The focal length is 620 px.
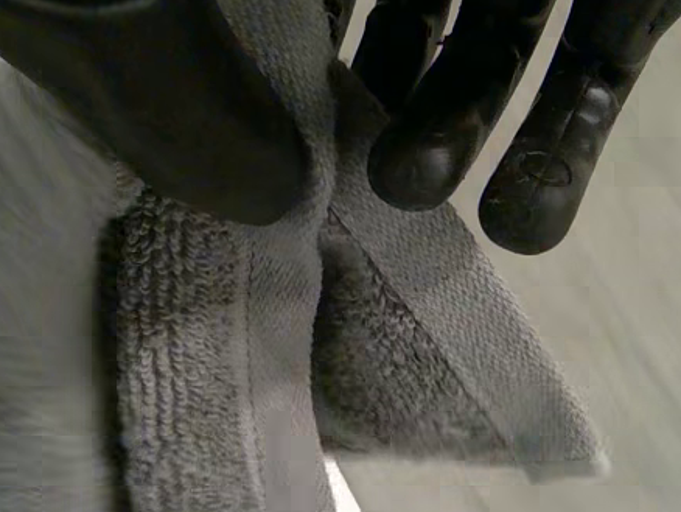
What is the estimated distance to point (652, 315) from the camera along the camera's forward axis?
1.726 feet

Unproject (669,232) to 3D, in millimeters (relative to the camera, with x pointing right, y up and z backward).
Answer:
(279, 20, -520)

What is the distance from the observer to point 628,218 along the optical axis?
52.8 centimetres

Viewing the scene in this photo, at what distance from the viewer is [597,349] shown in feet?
1.767

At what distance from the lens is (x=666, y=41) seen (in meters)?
0.513

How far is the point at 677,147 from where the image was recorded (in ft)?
1.691

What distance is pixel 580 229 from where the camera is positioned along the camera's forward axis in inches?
21.15

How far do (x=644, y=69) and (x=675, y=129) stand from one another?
58 millimetres

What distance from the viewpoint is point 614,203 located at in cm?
53.0

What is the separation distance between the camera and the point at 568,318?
544 mm

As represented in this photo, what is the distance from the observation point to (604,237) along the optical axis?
533 millimetres

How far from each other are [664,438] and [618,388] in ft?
0.185

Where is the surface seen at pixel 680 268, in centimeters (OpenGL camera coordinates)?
(28.8, -1.1, -51.9)

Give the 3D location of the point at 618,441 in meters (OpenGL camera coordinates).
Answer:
(0.244, -0.163, -0.538)
